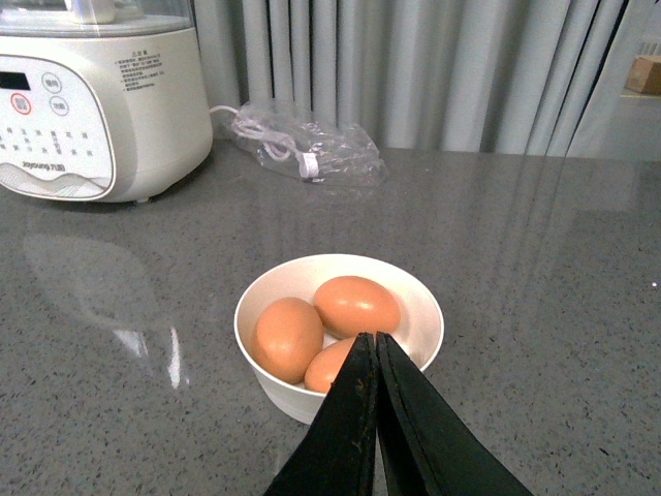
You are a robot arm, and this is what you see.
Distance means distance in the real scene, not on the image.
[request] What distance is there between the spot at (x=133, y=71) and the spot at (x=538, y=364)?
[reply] 405 millimetres
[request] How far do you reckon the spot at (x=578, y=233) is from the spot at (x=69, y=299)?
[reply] 470 millimetres
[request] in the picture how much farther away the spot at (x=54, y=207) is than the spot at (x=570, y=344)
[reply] 162 millimetres
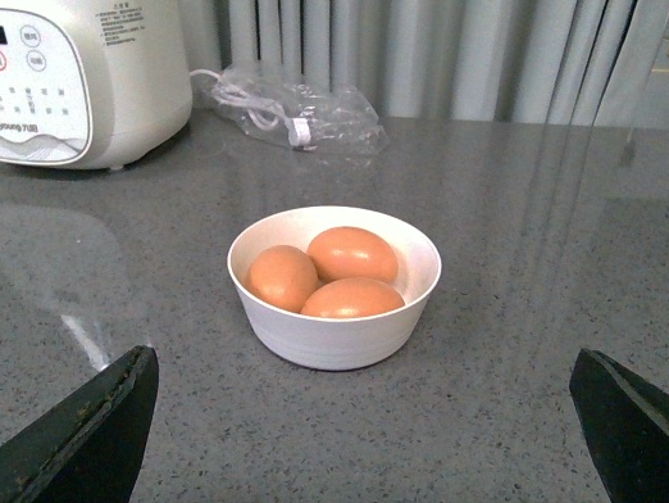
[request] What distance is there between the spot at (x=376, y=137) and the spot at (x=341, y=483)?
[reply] 419 millimetres
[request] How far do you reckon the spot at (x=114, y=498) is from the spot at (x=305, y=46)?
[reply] 656 millimetres
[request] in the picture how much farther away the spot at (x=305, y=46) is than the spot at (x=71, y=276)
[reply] 320 millimetres
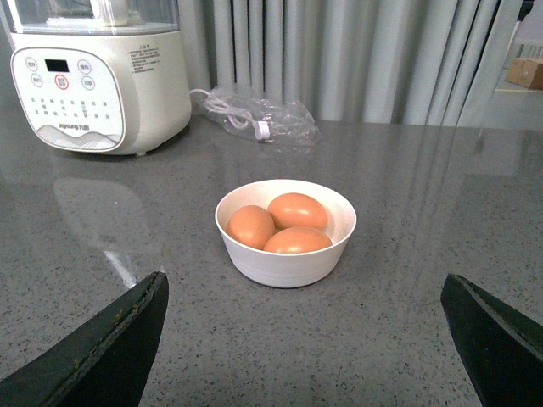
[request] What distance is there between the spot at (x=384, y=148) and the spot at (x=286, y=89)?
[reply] 238 millimetres
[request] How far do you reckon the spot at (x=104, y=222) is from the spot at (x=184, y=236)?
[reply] 93 millimetres
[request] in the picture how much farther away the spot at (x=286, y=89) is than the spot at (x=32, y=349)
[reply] 449 millimetres
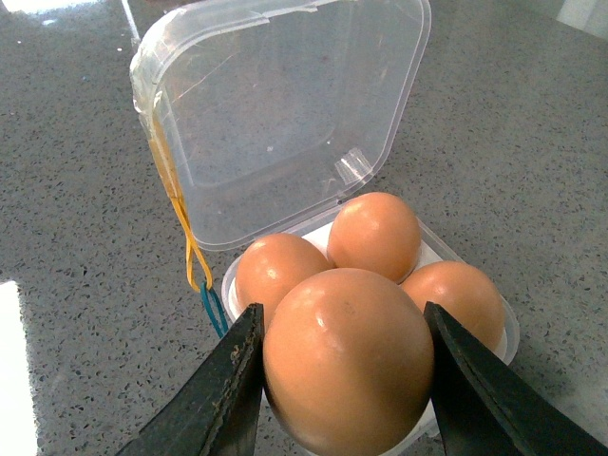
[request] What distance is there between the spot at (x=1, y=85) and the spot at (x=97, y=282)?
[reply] 277 millimetres
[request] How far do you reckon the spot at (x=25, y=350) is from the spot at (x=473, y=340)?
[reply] 204 millimetres
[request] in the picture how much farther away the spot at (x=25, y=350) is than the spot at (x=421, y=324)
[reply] 100 millimetres
